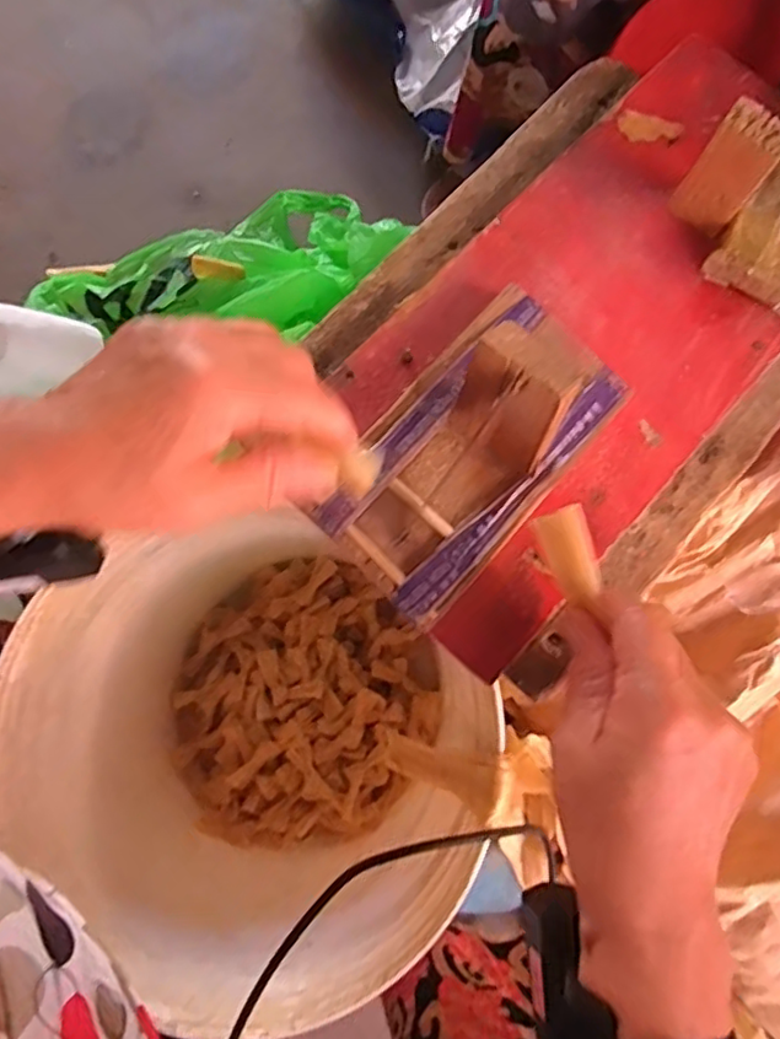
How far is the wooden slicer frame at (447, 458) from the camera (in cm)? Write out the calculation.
Edge pixels: (567, 334), (365, 562)
Physical span ~ 13.9 cm
Span in pixels = sqrt((567 - 365)**2 + (562 - 334)**2) = 305 px
Focal length ~ 690 px
Depth = focal length * physical span / span in pixels = 690 * 13.9 / 305 = 31.4 cm
